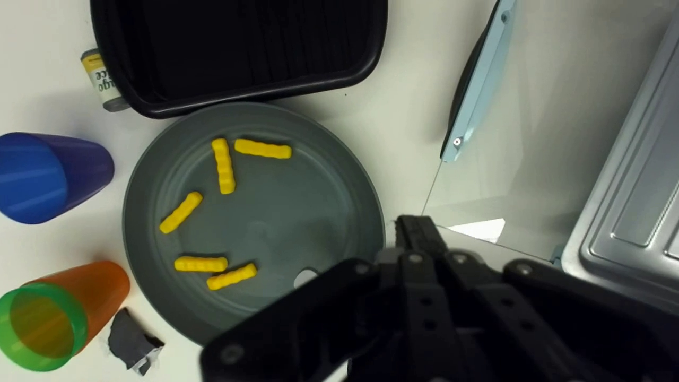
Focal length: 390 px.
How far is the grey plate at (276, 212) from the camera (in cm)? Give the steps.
Real span ≈ 24.5 cm
Opposite edges: (129, 264), (350, 151)
Apparent span = √((350 - 129)² + (264 - 151)²) = 248 px
Distance = focal length × real span / apparent span = 390 × 24.5 / 248 = 38.5 cm
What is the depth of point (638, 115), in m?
0.25
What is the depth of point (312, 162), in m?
0.38
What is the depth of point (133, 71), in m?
0.36
